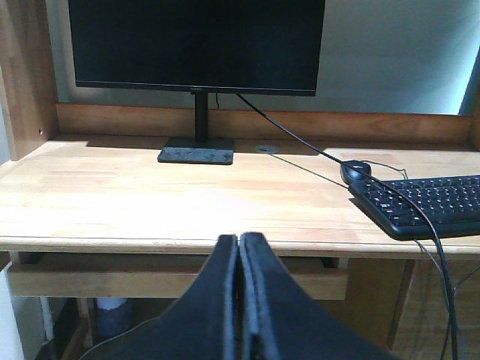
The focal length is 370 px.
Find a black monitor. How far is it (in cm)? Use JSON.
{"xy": [200, 48], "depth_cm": 81.9}
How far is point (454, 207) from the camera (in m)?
0.637
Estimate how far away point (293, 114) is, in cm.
104.3
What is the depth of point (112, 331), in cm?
133.6
